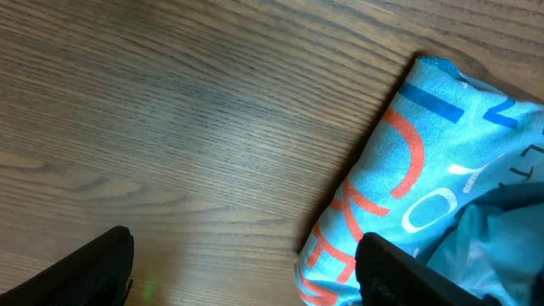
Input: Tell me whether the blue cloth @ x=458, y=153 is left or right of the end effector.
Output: right
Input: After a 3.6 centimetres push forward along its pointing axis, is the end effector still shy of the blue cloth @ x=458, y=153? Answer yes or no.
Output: yes
